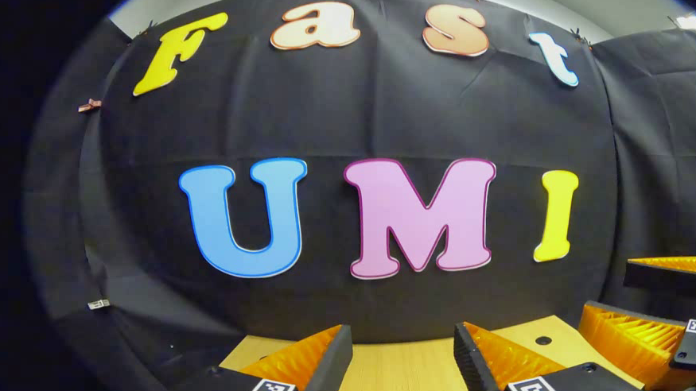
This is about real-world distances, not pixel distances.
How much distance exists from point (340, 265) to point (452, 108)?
52.6cm

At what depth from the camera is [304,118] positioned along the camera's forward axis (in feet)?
1.930

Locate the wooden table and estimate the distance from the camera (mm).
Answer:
(410, 389), 427 mm

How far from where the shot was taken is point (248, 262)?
0.612m

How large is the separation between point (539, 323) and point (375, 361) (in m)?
0.551

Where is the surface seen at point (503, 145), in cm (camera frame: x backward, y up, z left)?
(-54.6, 15.4, -38.7)

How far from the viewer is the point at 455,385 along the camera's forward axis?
403 millimetres

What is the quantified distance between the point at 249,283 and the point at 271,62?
689mm

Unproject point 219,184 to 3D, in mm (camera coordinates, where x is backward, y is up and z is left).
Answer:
(-613, 36, 341)

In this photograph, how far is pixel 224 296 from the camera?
65.7 centimetres

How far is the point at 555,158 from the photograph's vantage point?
1.729 ft

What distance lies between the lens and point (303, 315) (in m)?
0.620

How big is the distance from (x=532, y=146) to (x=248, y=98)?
77.4 cm

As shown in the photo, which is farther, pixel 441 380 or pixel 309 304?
pixel 309 304

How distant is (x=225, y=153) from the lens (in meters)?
0.607

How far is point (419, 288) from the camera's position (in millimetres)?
588
